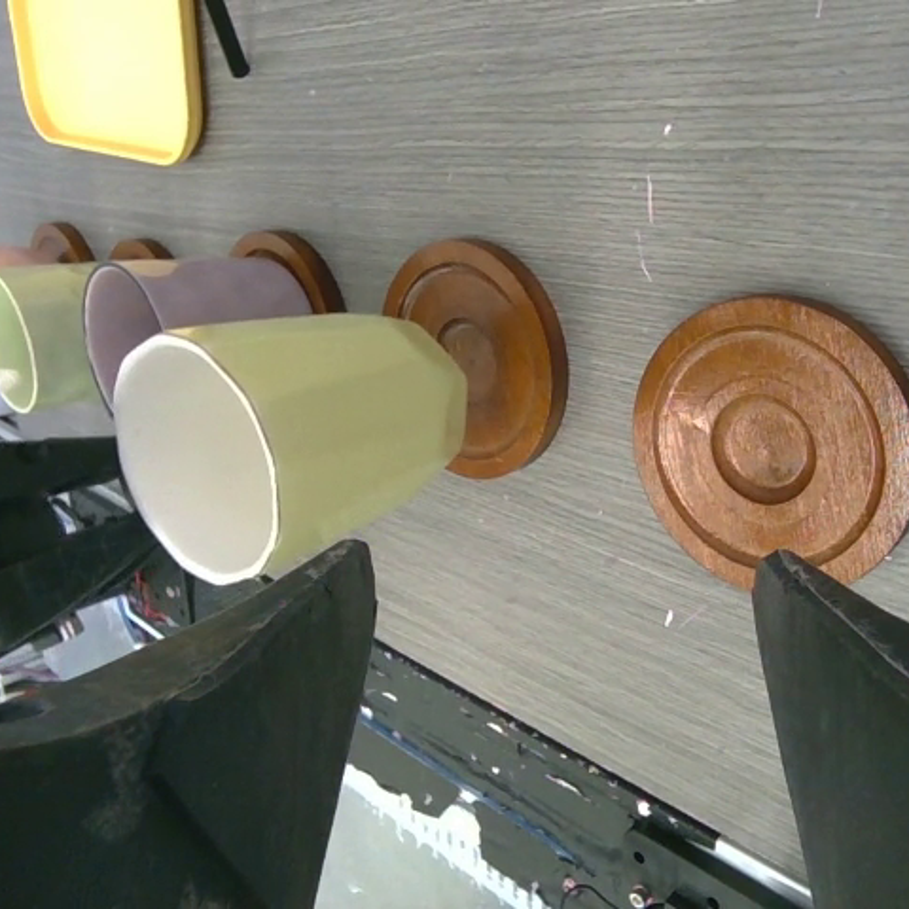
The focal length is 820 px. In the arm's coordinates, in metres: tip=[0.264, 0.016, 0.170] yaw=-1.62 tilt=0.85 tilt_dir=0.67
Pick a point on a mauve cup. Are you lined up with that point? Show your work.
Mauve cup: pixel (150, 298)
Where the gripper would land if it went straight down: (850, 419)
Error right in the image ≈ -0.296 m
Error up in the image ≈ 0.031 m
Image right, in the arm's axes = (cos(yaw), sin(yaw)) = (cos(-1.62), sin(-1.62)) = (-0.049, -0.999)
Image up, in the arm's axes = (-sin(yaw), cos(yaw)) = (0.999, -0.049)
Move = error right × image right + error up × image up = -0.296 × (-0.049, -0.999) + 0.031 × (0.999, -0.049) = (0.045, 0.294) m
Target = tip + move = (0.264, 0.016) + (0.045, 0.294) = (0.309, 0.310) m
Distance to move = √(0.045² + 0.294²) = 0.297 m
Lined up (within 0.02 m)? 0.297 ≥ 0.02, so no
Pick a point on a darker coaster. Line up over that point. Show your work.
Darker coaster: pixel (463, 292)
Where the gripper would land if it went straight down: (850, 419)
Error right in the image ≈ -0.176 m
Error up in the image ≈ 0.034 m
Image right, in the arm's axes = (cos(yaw), sin(yaw)) = (cos(-1.62), sin(-1.62)) = (-0.049, -0.999)
Image up, in the arm's axes = (-sin(yaw), cos(yaw)) = (0.999, -0.049)
Move = error right × image right + error up × image up = -0.176 × (-0.049, -0.999) + 0.034 × (0.999, -0.049) = (0.043, 0.174) m
Target = tip + move = (0.264, 0.016) + (0.043, 0.174) = (0.307, 0.190) m
Distance to move = √(0.043² + 0.174²) = 0.179 m
Lined up already (within 0.02 m)? 0.179 ≥ 0.02, so no
